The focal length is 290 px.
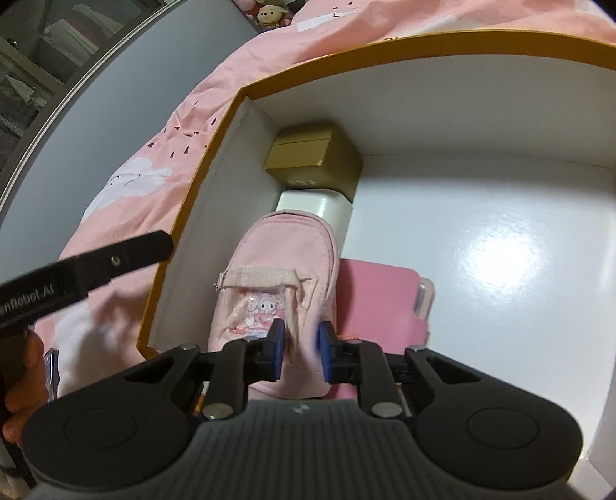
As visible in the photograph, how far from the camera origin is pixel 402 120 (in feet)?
0.61

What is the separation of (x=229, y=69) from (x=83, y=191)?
987 millimetres

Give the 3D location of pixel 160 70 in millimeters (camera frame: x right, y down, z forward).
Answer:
(-728, -952, 1092)

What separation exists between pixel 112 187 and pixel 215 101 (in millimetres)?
222

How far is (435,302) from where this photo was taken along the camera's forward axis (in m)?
0.18

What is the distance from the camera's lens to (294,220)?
18.8 cm

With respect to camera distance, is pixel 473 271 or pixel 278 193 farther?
pixel 278 193

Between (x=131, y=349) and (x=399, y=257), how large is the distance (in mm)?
219

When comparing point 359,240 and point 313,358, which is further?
point 359,240

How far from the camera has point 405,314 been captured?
16.6 centimetres

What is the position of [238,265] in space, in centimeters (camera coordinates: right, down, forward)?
(-4.4, 0.4, 18.7)

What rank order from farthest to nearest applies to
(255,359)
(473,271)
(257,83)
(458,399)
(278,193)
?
(278,193) > (257,83) > (473,271) > (255,359) > (458,399)

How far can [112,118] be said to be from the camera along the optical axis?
0.98 metres

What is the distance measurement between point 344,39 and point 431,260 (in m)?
0.34

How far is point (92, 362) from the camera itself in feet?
0.61

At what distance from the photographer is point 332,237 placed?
0.563ft

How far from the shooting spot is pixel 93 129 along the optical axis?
0.93 m

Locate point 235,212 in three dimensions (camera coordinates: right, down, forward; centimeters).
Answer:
(-5.3, -3.6, 21.4)

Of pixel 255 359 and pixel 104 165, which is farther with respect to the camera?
pixel 104 165

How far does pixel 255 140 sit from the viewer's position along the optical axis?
220 millimetres

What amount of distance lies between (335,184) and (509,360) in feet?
0.59

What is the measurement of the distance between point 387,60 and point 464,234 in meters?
0.13

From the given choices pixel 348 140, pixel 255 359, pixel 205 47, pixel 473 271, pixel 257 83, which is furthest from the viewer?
pixel 205 47
